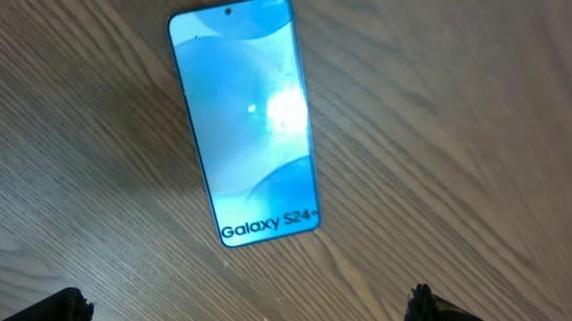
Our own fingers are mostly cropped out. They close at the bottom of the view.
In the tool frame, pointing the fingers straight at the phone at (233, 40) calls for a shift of 1 cm left and 6 cm up.
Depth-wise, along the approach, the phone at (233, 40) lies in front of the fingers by 14 cm.
